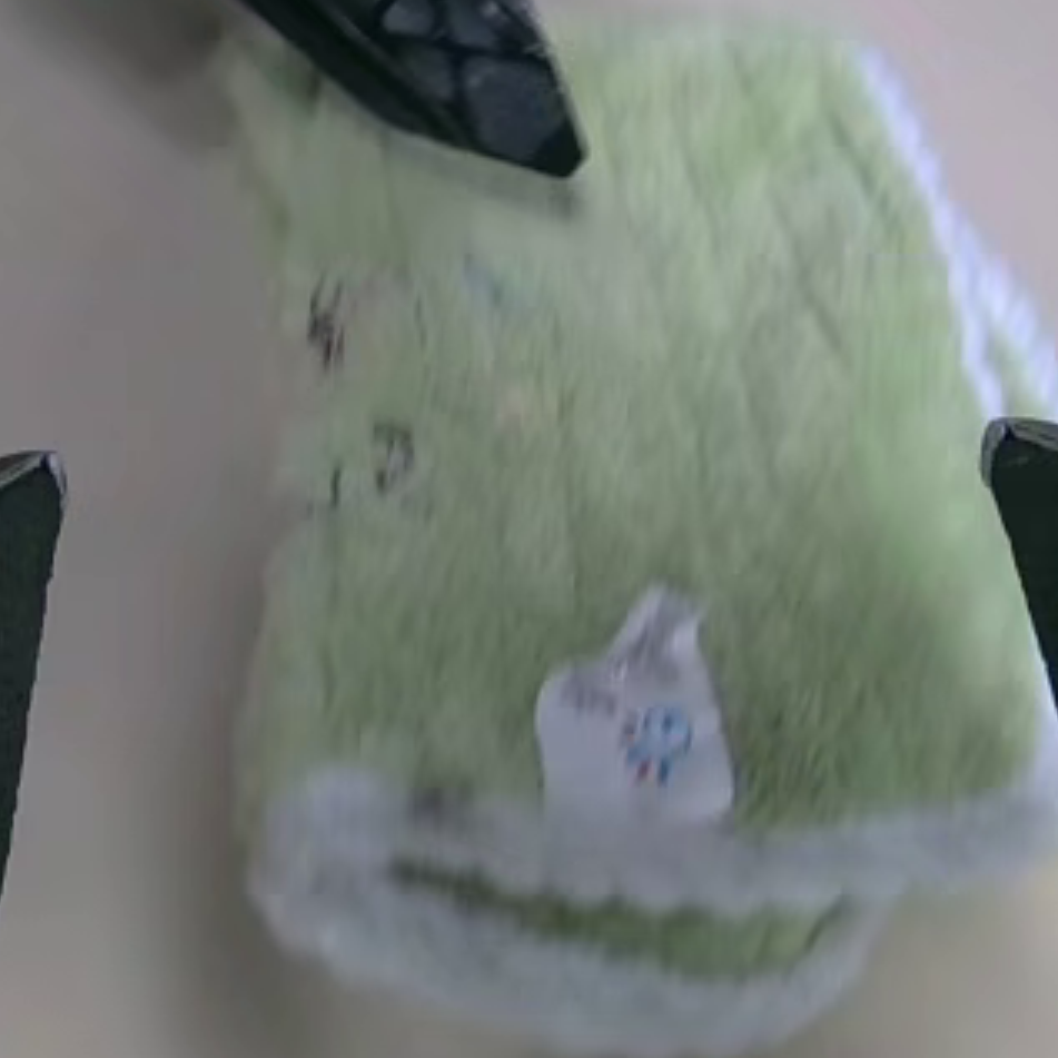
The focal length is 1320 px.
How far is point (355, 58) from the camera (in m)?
0.208
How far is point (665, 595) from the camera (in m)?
0.167
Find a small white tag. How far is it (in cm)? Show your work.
Location: (639, 719)
Edge pixels: (534, 729), (715, 701)
Span in the image = sqrt((715 - 534)^2 + (729 - 701)^2) = 183 px
Actual span: about 2.3 cm
Depth = focal length * actual span / span in the image = 1320 * 2.3 / 183 = 16.6 cm
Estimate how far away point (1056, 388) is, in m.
0.226
